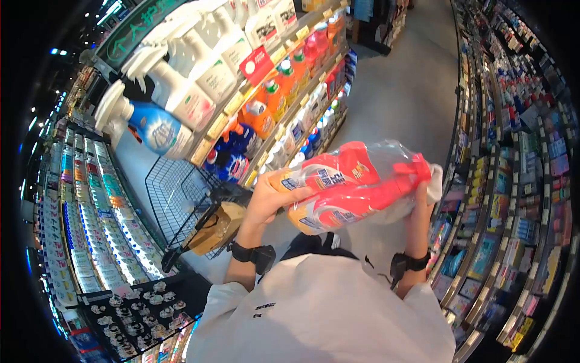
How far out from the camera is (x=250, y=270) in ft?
1.18

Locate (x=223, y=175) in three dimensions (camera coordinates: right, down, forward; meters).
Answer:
(-0.296, -0.040, 0.651)

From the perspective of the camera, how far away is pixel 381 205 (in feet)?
0.99

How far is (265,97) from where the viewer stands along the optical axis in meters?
0.65

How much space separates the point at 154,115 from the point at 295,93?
0.57 meters

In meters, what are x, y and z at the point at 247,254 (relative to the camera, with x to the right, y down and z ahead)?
(-0.113, 0.140, 0.350)

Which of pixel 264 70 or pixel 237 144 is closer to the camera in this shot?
pixel 264 70

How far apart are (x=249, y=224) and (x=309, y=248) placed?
41.5 cm

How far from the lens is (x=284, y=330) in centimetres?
19.8

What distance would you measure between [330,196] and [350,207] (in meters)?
0.04

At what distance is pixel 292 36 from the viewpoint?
449 mm

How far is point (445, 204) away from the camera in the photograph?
47.57 inches

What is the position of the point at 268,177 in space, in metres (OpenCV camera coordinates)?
(-0.063, -0.015, 0.337)

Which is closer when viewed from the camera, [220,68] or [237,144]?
[220,68]

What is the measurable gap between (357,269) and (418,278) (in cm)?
15.3

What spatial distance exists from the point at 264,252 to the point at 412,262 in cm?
31.5

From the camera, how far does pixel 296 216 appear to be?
0.35m

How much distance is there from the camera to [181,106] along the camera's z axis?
316 millimetres

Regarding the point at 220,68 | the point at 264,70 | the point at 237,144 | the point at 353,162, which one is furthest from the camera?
the point at 237,144

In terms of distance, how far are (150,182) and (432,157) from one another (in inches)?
108.42

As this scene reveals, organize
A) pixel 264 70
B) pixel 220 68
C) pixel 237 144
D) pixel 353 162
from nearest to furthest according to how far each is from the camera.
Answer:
pixel 353 162
pixel 220 68
pixel 264 70
pixel 237 144

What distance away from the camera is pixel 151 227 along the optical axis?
1.59m

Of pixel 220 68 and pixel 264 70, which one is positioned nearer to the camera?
pixel 220 68
